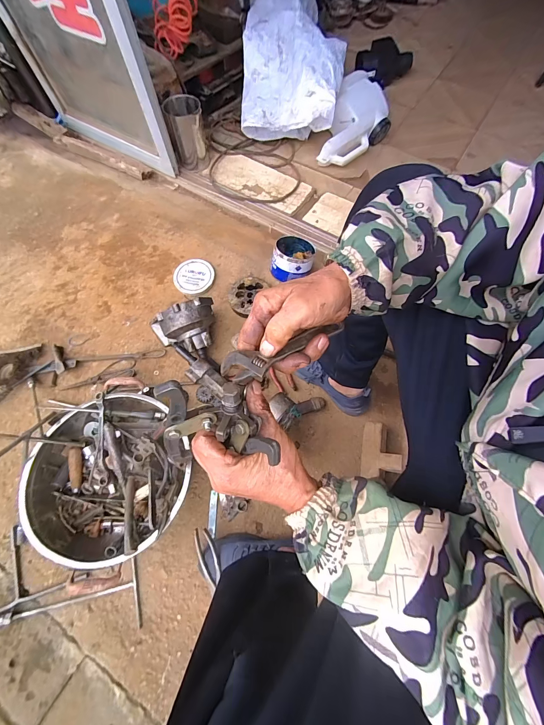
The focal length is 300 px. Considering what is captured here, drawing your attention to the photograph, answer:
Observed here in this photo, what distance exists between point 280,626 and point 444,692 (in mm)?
150

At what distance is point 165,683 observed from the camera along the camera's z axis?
0.594 m

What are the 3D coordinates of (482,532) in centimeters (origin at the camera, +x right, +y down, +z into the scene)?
(21.3, 17.1, 30.7)

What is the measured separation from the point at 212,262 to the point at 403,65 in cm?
175.8

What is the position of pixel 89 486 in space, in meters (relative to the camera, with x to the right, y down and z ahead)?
(-0.401, 0.271, 0.675)

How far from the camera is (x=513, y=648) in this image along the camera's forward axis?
0.219m

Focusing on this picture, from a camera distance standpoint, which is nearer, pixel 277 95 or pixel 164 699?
pixel 164 699

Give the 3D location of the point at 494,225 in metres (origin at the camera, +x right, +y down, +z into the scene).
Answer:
(0.219, -0.135, 0.289)

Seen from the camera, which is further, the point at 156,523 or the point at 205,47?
the point at 205,47

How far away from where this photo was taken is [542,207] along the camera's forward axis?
0.928 feet

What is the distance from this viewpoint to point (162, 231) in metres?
1.031

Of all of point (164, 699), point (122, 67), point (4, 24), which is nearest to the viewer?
point (164, 699)

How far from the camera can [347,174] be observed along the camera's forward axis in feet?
4.172

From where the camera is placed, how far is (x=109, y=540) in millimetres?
641

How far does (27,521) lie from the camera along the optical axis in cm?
56.9

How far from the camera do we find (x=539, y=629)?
0.711 feet

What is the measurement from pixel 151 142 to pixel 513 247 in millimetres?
1447

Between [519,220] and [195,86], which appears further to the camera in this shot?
[195,86]

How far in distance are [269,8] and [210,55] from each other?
420mm

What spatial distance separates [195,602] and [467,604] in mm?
594

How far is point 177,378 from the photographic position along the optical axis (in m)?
0.829

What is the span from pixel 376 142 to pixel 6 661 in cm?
202.3

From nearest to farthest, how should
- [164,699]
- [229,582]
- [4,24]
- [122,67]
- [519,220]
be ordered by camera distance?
[519,220], [229,582], [164,699], [122,67], [4,24]
